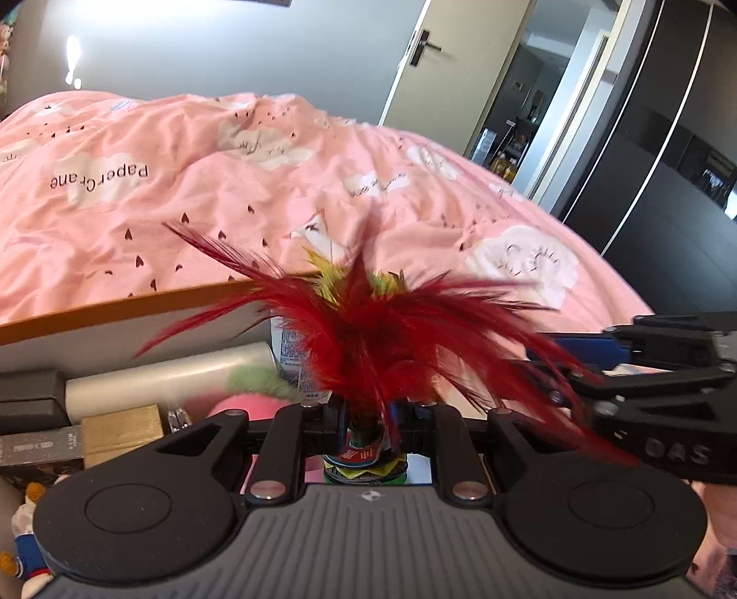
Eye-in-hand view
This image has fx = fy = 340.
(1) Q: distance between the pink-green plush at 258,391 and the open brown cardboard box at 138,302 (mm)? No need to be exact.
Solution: 94mm
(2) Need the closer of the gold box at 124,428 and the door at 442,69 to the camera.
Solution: the gold box
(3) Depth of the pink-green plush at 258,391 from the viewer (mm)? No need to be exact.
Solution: 206mm
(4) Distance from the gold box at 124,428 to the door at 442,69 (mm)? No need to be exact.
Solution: 2340mm
